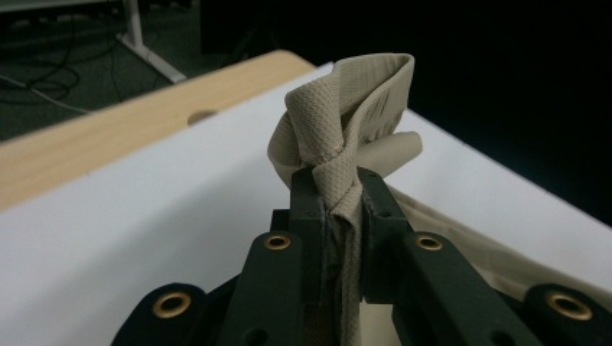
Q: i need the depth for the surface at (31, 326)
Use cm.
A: 19.9 cm
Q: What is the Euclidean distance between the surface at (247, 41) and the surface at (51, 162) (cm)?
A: 131.3 cm
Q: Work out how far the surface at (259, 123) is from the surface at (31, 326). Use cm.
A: 27.2 cm
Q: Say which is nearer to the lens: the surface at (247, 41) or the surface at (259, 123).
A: The surface at (259, 123)
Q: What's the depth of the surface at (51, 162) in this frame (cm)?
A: 30.0 cm
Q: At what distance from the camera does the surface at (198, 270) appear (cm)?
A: 24.6 cm
